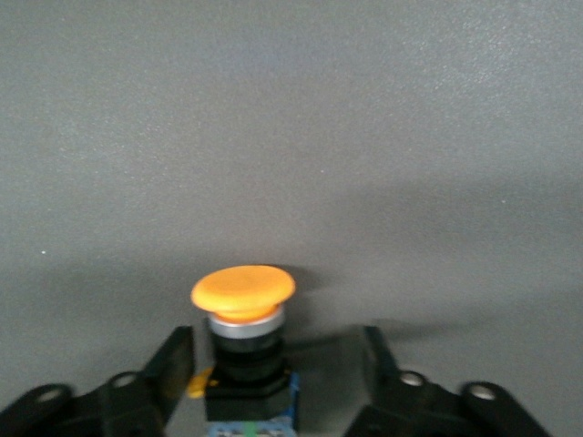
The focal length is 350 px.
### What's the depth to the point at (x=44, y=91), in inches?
About 6 in from the camera.

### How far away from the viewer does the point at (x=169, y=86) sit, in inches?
The camera is 6 in from the point at (x=169, y=86).

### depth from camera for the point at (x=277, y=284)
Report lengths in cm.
The point at (x=277, y=284) sits about 13 cm away.

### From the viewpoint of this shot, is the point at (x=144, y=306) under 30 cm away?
yes

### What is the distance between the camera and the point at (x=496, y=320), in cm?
I'd estimate 15 cm.

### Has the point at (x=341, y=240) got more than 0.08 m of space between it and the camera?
yes

